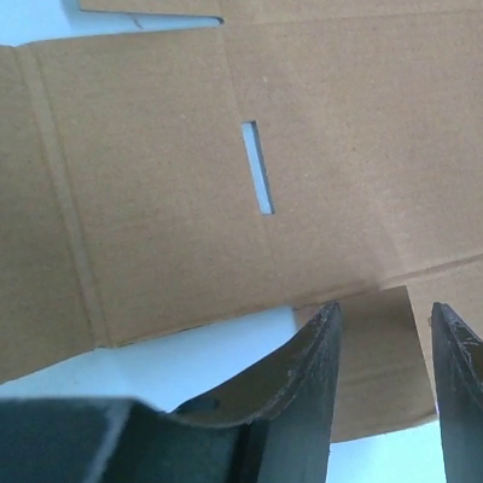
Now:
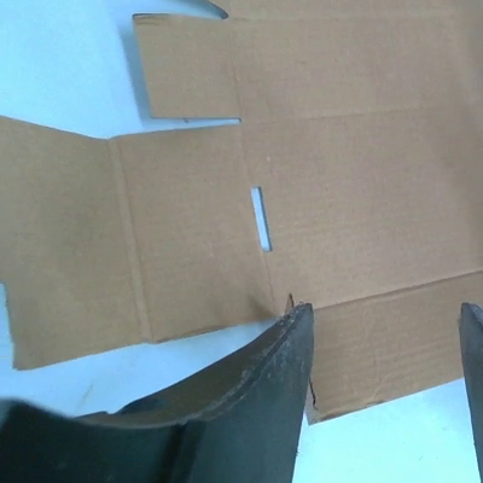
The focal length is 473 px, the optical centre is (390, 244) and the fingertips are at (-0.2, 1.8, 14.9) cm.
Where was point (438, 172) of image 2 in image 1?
out of view
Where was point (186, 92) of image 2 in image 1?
out of view
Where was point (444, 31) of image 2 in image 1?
out of view
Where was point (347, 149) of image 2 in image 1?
[376, 66]
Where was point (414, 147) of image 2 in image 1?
[468, 66]
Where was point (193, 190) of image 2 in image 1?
[157, 126]
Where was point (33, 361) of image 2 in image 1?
out of view
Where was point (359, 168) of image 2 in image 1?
[393, 94]
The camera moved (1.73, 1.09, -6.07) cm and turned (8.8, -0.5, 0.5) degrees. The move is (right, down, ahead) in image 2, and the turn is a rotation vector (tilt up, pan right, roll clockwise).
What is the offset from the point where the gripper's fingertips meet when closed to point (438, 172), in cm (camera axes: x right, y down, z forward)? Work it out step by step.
In image 1: out of view, so can't triangulate
Depth by eye ≈ 24.4 cm
Right of the camera = (x − centre x) × depth / focal length = (438 − 390) × 24.4 / 473 = 2.5 cm
Down from the camera = (y − centre y) × depth / focal length = (172 − 244) × 24.4 / 473 = -3.7 cm
Offset = (right, down, depth) − fingertips = (2.5, -3.7, 24.4) − (-0.2, 1.8, 14.9) = (2.7, -5.5, 9.5) cm
Would closing now pinch that exact spot? no
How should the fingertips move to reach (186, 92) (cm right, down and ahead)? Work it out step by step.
In image 1: out of view, so can't triangulate
Depth by eye ≈ 20.6 cm
Right of the camera = (x − centre x) × depth / focal length = (186 − 390) × 20.6 / 473 = -8.9 cm
Down from the camera = (y − centre y) × depth / focal length = (92 − 244) × 20.6 / 473 = -6.6 cm
Offset = (right, down, depth) − fingertips = (-8.9, -6.6, 20.6) − (-0.2, 1.8, 14.9) = (-8.7, -8.4, 5.7) cm
Would closing now pinch that exact spot? no
